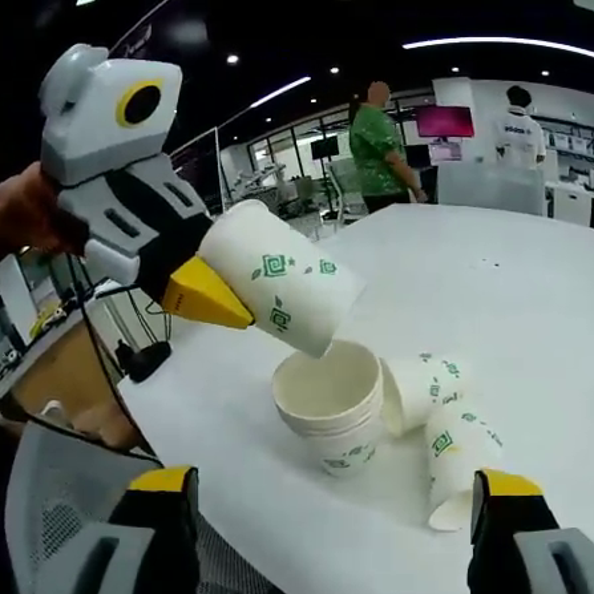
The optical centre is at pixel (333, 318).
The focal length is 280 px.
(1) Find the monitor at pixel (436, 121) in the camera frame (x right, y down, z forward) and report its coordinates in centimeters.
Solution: (95.7, -197.3, 191.7)
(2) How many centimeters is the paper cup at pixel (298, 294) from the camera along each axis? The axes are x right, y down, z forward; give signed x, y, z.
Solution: (-1.7, -1.9, 13.6)
